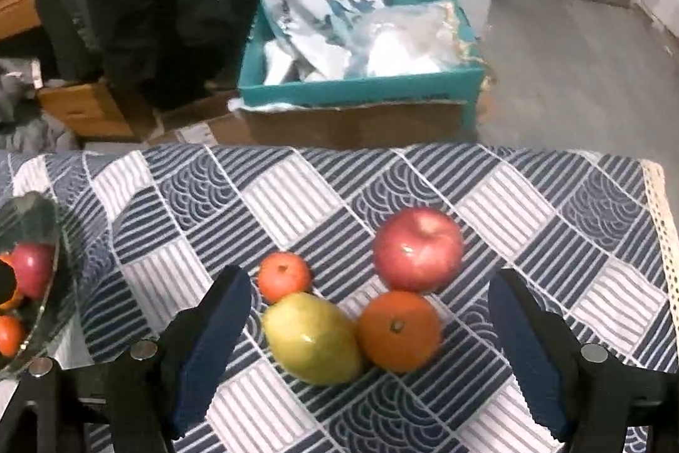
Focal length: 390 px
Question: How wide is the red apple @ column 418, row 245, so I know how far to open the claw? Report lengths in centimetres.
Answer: Approx. 6.9 centimetres.

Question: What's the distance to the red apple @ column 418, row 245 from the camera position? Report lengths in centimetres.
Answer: Approx. 28.3 centimetres.

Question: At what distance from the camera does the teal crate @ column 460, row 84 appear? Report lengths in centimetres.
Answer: Approx. 52.5 centimetres.

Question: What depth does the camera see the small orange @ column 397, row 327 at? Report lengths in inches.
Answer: Approx. 10.1 inches.

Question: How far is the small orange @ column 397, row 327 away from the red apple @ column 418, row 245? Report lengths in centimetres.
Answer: Approx. 6.3 centimetres.

